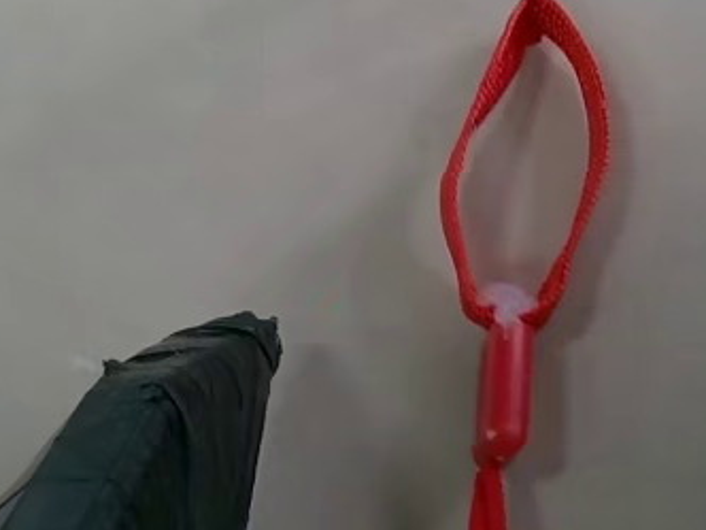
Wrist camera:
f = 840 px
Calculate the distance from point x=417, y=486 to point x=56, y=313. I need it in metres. Best guess: 0.059 m.
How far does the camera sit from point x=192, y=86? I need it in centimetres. About 14.4 cm from the camera.
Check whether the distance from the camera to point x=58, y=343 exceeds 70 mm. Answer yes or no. Yes
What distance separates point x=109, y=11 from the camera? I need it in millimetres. The depth is 154 mm.
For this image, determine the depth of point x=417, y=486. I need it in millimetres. It's about 107 mm away.
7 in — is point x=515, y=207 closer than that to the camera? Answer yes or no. Yes
